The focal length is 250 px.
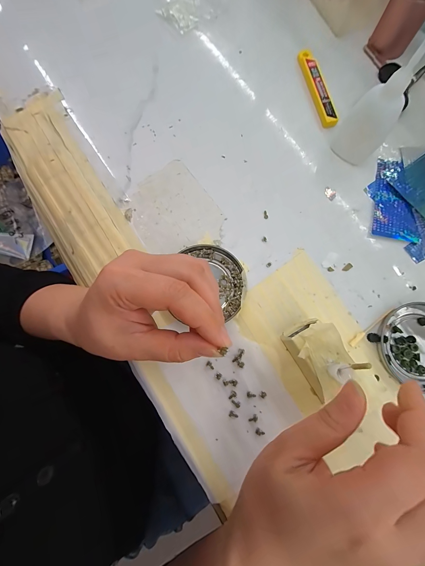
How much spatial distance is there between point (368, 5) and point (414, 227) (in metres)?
0.260

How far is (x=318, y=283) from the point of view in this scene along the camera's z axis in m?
0.246

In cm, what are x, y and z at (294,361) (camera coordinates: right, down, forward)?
(7.6, 7.3, 22.9)

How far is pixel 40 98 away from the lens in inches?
11.70

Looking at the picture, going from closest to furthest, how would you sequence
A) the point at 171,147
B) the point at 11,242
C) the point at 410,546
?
the point at 410,546, the point at 171,147, the point at 11,242

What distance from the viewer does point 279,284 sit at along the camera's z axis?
24.6 centimetres

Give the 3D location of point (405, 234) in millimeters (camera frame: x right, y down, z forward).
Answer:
(198, -49, 256)

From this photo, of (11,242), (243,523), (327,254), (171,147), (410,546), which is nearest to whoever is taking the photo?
(410,546)

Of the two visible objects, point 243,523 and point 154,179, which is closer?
point 243,523

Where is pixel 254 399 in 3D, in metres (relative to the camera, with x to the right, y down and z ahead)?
(0.038, 0.105, 0.222)

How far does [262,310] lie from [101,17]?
46.3cm

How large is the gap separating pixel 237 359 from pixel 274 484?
3.98 inches

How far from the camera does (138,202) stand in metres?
0.268

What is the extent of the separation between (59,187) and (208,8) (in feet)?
0.936

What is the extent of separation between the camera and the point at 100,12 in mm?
353

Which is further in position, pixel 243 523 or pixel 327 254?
pixel 327 254

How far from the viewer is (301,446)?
142 millimetres

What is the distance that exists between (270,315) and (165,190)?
0.563ft

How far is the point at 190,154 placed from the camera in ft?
0.921

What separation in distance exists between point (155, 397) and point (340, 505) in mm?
153

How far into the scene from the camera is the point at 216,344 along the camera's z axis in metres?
0.144

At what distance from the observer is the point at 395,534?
0.348ft

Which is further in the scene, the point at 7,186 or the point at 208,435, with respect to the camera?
the point at 7,186
